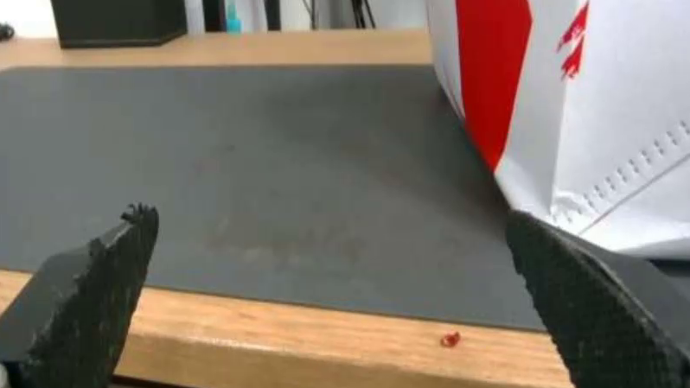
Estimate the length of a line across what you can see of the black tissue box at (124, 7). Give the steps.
Real span ≈ 22.5 cm
Edges: (54, 12), (183, 3)
Span in the image = √((183 - 54)² + (12 - 3)²) = 129 px
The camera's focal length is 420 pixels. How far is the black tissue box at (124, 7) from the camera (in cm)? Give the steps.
Distance from the camera = focal length × real span / span in the image = 420 × 22.5 / 129 = 73.3 cm
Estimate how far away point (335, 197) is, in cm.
28.3
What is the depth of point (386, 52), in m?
0.62
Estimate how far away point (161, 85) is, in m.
0.54
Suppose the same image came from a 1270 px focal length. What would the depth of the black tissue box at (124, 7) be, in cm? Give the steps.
Distance from the camera = focal length × real span / span in the image = 1270 × 22.5 / 129 = 221.5 cm
